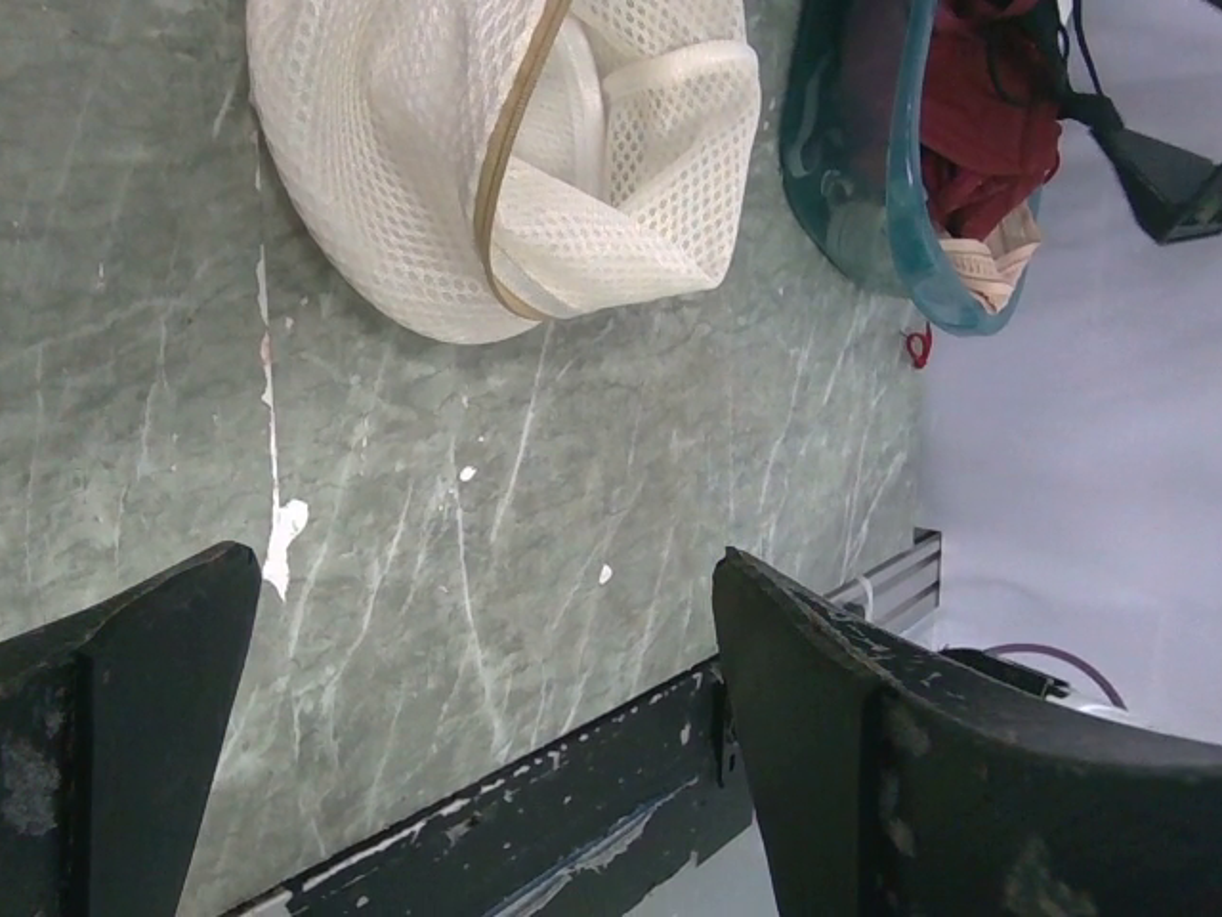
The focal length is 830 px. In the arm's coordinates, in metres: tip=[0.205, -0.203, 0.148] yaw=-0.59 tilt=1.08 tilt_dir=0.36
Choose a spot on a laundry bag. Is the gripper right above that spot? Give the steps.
Laundry bag: pixel (508, 138)
Going straight down, the gripper lands at: (155, 492)
Error right in the image ≈ 0.054 m
Error up in the image ≈ 0.095 m
Image right, in the arm's axes = (cos(yaw), sin(yaw)) = (cos(-0.59), sin(-0.59)) = (0.831, -0.556)
Image up, in the arm's axes = (-sin(yaw), cos(yaw)) = (0.556, 0.831)
Move = error right × image right + error up × image up = 0.054 × (0.831, -0.556) + 0.095 × (0.556, 0.831) = (0.098, 0.049) m
New position = tip + move = (0.205, -0.203) + (0.098, 0.049) = (0.303, -0.154) m
Distance to move = √(0.098² + 0.049²) = 0.110 m
Lined up (within 0.02 m)? 0.110 ≥ 0.02, so no
